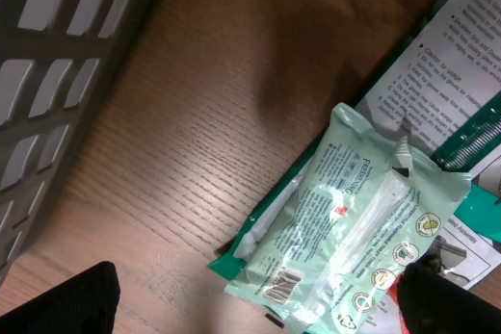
The separation between the fingertips and the pale green wipes packet measures 8.9 cm.
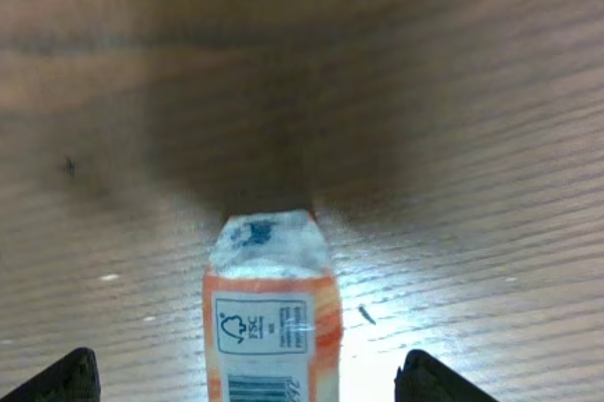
The separation between the fingertips and the orange packet measures 2.4 cm.
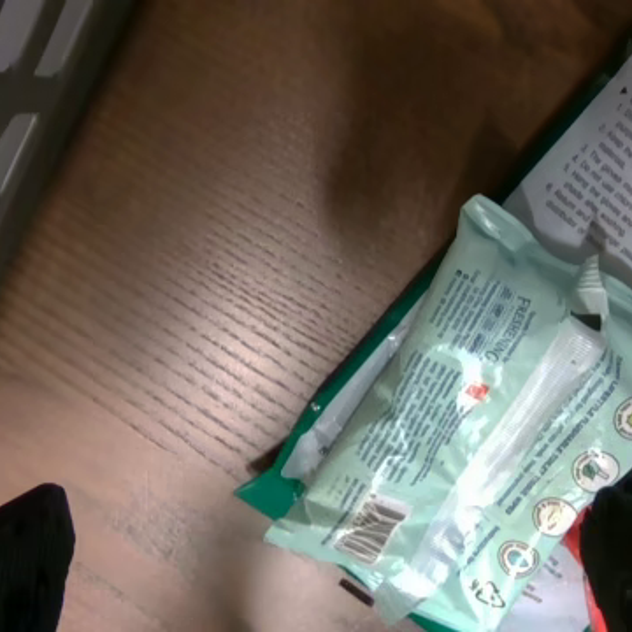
The separation between the fingertips and the pale green packet measures 8.9 cm.
